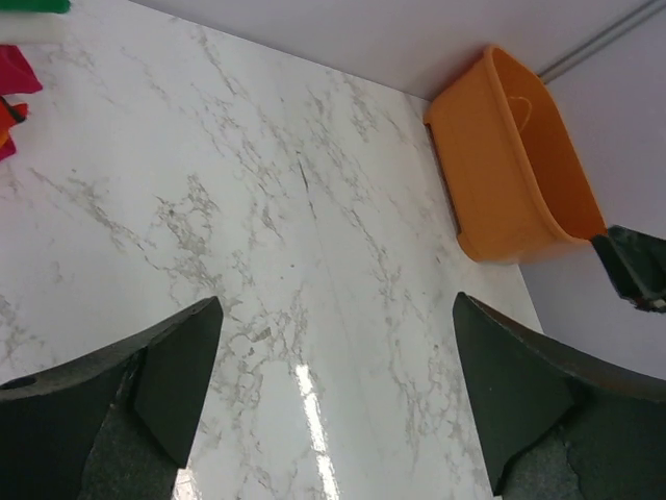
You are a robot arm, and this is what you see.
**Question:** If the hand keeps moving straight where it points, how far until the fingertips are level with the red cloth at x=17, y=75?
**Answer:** 0.177 m

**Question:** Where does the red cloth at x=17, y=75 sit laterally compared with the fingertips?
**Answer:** 0.208 m left

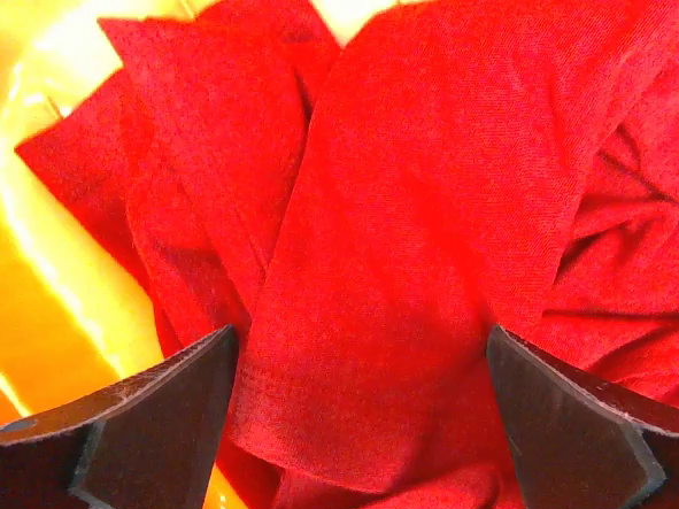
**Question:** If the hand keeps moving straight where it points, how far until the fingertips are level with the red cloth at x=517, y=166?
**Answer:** 0.037 m

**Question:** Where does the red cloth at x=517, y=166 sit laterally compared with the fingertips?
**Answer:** 0.050 m right

